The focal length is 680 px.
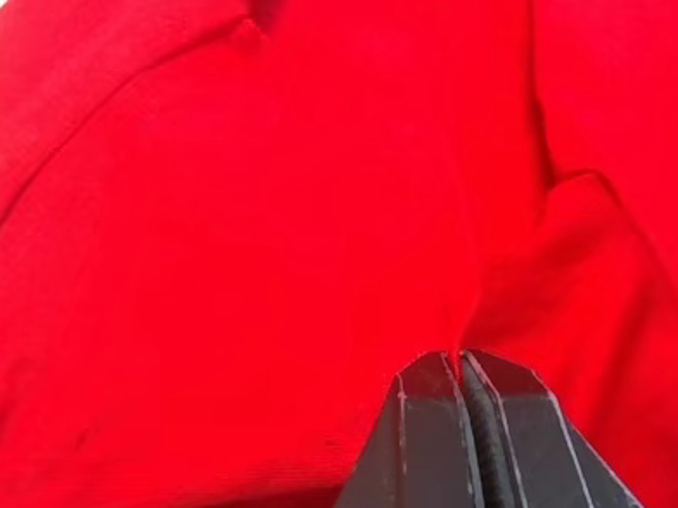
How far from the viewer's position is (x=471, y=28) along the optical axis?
0.158 meters

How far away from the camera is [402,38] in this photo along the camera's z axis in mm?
156

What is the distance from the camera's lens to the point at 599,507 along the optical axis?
61 millimetres

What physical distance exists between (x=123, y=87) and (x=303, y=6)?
47 mm

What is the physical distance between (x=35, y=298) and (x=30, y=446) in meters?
0.023

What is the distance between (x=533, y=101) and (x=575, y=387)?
6.6 cm

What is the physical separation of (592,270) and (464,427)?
0.062m

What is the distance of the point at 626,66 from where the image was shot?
0.147 m

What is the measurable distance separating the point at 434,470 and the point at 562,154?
0.089 meters

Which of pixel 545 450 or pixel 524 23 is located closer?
pixel 545 450

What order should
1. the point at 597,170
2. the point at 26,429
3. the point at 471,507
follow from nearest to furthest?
the point at 471,507, the point at 26,429, the point at 597,170

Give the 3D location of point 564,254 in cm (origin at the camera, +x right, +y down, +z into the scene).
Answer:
(4.1, 0.0, 12.2)

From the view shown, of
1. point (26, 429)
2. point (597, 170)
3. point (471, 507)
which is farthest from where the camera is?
point (597, 170)

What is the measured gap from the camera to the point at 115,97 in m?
0.131

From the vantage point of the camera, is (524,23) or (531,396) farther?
(524,23)

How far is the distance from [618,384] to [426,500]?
6.5cm

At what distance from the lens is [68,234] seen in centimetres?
11.2

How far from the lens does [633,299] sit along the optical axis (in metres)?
0.117

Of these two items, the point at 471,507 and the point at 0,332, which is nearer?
the point at 471,507

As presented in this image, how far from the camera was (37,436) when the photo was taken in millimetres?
95

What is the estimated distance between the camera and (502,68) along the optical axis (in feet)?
0.505

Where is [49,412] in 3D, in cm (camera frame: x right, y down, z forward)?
(-4.1, 2.2, 9.7)

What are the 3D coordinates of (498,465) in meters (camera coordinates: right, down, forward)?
(0.016, 0.021, 0.066)
